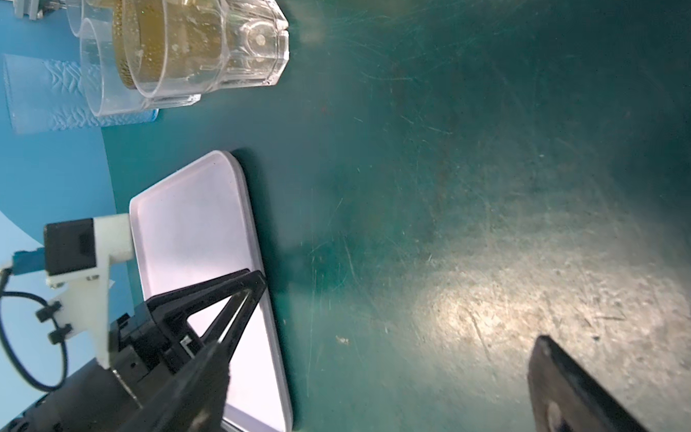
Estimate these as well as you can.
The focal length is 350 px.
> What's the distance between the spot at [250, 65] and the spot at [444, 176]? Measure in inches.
6.0 inches
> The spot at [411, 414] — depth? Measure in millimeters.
240 millimeters
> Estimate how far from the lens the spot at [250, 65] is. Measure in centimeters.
23.6 centimeters
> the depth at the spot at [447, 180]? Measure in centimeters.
18.2 centimeters
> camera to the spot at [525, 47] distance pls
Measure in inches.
5.5 inches
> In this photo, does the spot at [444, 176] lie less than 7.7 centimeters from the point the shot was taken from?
no
